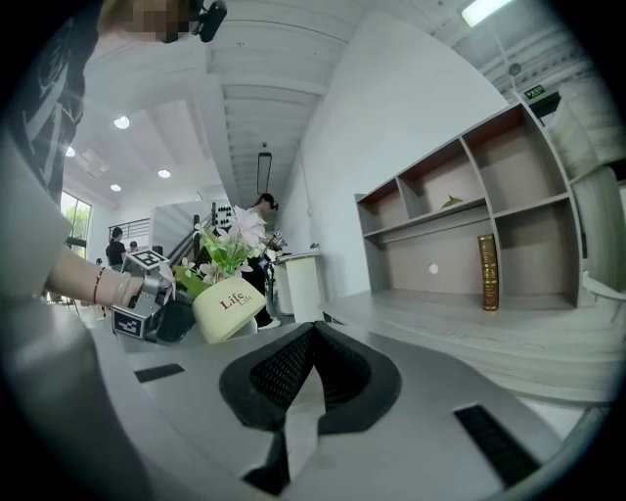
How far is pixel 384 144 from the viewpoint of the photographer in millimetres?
736

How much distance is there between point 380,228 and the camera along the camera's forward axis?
2.874ft

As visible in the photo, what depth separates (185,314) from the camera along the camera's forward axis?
200 mm

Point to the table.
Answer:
(469,328)

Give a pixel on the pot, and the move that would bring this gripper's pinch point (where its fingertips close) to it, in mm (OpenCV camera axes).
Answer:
(227,306), offset (-125, 34, 93)

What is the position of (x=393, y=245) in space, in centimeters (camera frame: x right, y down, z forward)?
(45.8, -2.8, 79.2)

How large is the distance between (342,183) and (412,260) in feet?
2.827

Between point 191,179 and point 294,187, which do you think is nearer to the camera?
point 294,187

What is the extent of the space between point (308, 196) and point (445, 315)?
1.943m

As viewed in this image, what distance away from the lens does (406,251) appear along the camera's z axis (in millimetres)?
716

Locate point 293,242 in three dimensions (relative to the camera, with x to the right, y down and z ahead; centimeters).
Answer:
(-40.4, -15.7, 296.4)

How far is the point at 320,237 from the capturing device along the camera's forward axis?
5.738ft

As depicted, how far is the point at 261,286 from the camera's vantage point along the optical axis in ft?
5.366

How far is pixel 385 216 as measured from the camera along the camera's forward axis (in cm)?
82.3

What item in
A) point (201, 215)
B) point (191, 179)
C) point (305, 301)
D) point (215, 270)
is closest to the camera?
point (215, 270)

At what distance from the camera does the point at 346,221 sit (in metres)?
1.222

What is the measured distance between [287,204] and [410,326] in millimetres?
3277

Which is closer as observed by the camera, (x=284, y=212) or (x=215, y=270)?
(x=215, y=270)

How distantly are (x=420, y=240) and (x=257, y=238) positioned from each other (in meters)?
0.730
